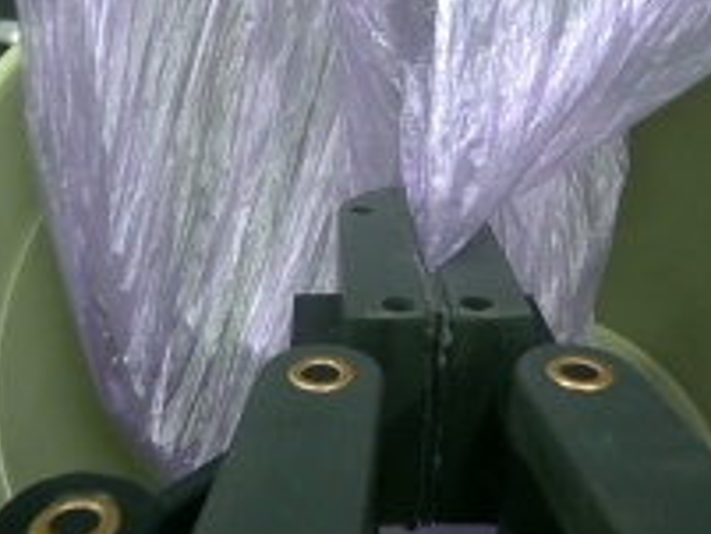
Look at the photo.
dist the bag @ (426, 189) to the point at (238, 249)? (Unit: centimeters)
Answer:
5.3 cm
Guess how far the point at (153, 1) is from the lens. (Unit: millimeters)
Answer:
157 mm
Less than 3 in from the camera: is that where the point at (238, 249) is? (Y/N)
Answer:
N
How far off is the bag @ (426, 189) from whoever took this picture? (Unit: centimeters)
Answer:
11.4 cm
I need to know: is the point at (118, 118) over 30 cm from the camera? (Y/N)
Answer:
N
